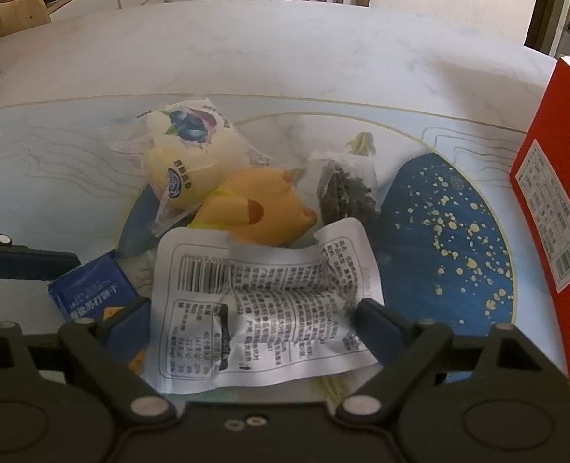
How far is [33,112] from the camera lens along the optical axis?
0.305 metres

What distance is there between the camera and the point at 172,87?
12.37 inches

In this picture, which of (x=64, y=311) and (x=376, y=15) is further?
(x=376, y=15)

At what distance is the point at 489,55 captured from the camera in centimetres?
38.8

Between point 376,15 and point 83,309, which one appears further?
point 376,15

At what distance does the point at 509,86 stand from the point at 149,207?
1.332 feet

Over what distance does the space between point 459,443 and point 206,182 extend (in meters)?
0.167

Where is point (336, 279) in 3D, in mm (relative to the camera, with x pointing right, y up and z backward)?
(21, -19, -144)

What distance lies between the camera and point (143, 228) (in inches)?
8.31

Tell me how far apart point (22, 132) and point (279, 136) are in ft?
0.859

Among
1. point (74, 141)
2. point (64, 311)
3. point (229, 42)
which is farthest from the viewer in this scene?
point (229, 42)

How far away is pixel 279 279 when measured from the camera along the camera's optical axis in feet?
0.446

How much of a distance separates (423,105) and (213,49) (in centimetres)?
23.4

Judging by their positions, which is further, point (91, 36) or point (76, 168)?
point (91, 36)

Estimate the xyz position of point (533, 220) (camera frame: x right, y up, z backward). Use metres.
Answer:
(0.174, 0.006, -0.209)

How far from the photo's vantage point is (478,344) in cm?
8.1

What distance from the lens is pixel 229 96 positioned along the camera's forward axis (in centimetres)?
30.2

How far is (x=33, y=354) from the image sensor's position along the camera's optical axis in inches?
2.83

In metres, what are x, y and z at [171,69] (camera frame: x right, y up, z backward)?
(-0.117, 0.170, -0.338)

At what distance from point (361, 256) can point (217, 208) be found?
68mm

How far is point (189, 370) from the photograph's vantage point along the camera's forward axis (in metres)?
0.122

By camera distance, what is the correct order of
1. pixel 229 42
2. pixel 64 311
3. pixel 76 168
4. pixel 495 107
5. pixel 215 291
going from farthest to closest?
pixel 229 42
pixel 495 107
pixel 76 168
pixel 64 311
pixel 215 291

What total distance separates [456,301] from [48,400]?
19.2cm
